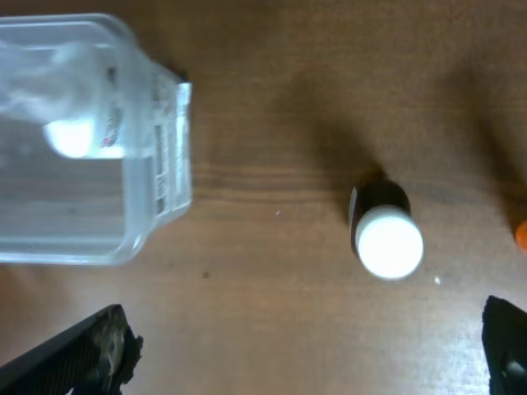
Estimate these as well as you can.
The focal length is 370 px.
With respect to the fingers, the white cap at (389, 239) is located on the right.
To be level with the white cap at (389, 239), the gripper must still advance 2.7 inches.
